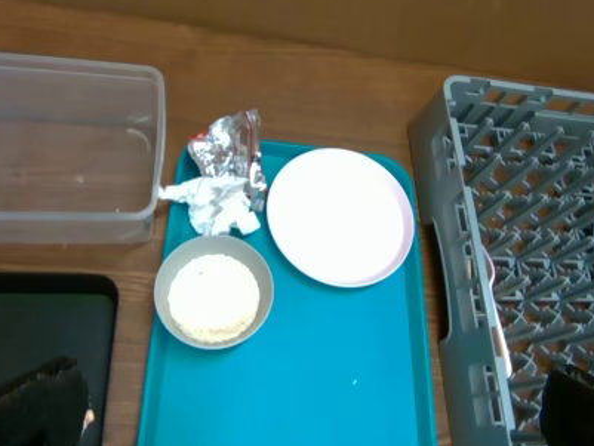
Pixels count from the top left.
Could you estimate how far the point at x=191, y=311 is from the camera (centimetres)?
51.8 cm.

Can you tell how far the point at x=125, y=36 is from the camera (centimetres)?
67.2 cm.

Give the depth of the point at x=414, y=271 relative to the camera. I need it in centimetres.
59.0 cm.

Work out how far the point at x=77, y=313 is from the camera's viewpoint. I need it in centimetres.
50.6 cm.

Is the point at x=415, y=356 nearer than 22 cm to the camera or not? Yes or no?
No.

